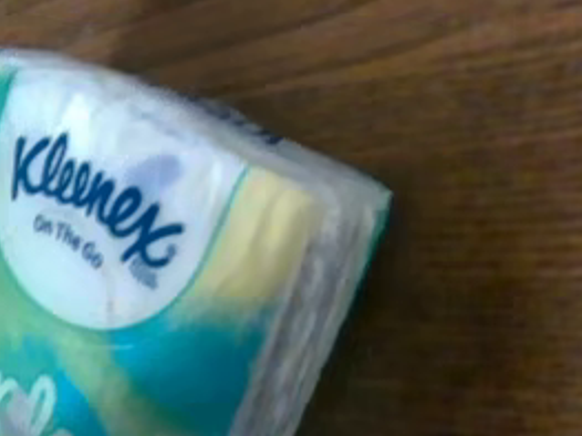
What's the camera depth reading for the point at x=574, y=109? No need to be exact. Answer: 4 inches
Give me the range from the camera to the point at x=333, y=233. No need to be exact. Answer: 3 inches
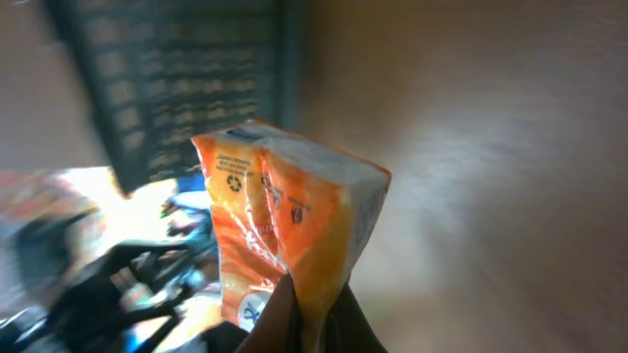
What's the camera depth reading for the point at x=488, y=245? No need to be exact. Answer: 7 inches
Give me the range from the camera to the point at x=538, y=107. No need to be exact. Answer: 5 inches
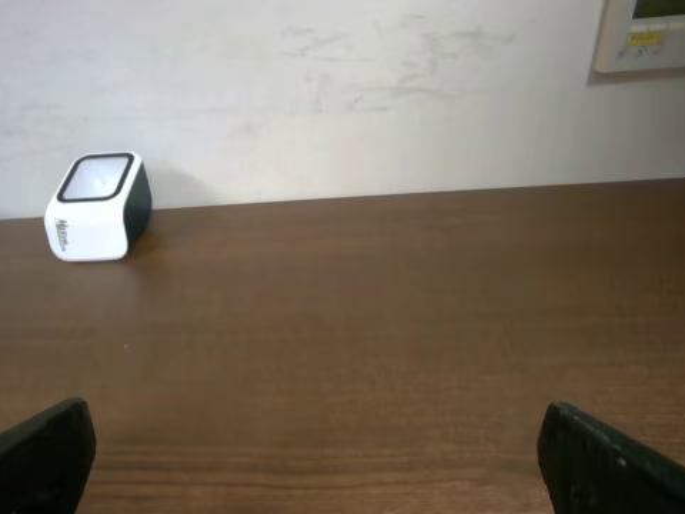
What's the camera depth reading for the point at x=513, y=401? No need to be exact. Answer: 13 inches
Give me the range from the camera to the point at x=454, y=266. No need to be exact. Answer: 19 inches
